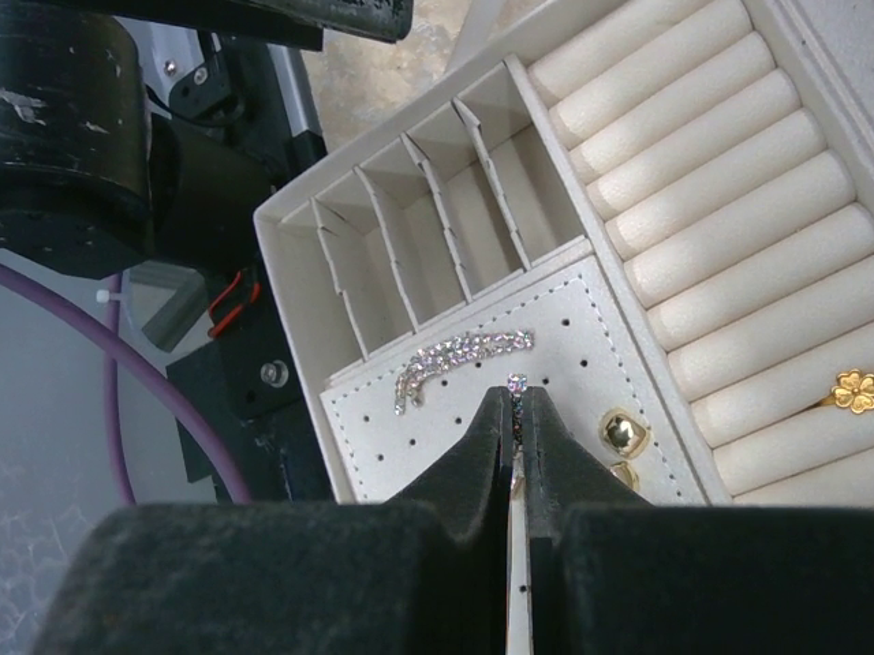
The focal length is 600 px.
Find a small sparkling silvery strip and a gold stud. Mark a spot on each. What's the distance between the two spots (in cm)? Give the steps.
Small sparkling silvery strip: at (467, 348), depth ≈ 16.9 cm
Gold stud: at (623, 433), depth ≈ 15.3 cm
Offset across the image ≈ 4.7 cm
Depth offset = 16.9 - 15.3 = 1.6 cm
Distance = √(offset across the image² + depth offset²) = √(4.7² + 1.6²) = 5.0 cm
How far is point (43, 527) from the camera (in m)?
0.358
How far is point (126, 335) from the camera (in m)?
0.341
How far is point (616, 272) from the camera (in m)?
0.157
